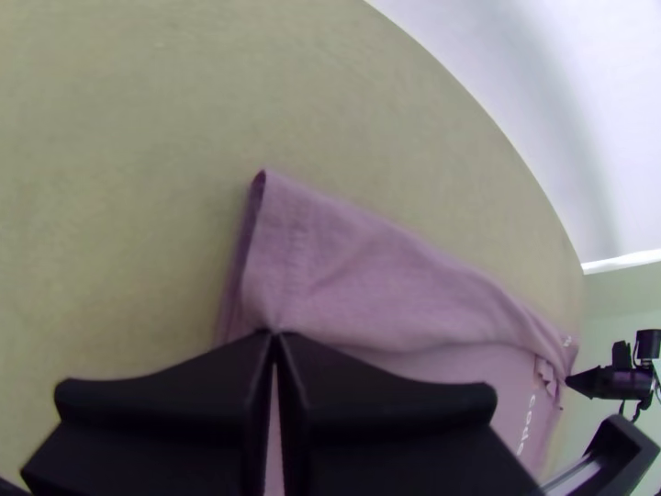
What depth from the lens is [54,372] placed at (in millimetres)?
86

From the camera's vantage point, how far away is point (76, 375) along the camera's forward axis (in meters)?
0.092

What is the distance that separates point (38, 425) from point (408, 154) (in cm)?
28.7

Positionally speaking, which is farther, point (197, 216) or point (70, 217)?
point (197, 216)

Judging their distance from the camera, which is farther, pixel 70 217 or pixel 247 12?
pixel 247 12

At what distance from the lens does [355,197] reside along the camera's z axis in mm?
195

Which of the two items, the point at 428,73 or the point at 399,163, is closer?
the point at 399,163

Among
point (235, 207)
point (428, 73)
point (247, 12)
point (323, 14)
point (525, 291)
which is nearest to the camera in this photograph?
point (235, 207)

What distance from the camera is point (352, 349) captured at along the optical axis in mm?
171

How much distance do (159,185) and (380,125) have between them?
0.164 meters

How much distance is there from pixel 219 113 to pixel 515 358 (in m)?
0.370

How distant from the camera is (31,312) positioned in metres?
0.084

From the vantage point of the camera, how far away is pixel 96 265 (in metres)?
0.106

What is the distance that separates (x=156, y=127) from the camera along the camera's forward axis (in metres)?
0.130

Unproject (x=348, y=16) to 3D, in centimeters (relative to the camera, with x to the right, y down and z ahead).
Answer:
(2.8, -21.7, 24.1)

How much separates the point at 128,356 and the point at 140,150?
0.095 m

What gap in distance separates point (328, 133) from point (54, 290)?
0.175 meters

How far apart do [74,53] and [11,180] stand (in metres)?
0.080

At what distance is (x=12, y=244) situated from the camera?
0.270 ft

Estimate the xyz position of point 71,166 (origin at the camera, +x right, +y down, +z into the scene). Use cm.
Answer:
(-11.3, -3.8, 10.3)

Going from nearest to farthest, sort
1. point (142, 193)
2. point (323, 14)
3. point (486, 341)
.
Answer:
point (142, 193) → point (323, 14) → point (486, 341)

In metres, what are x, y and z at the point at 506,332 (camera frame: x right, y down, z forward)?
(0.179, 0.081, 0.274)

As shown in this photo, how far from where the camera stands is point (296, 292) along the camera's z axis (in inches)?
5.89
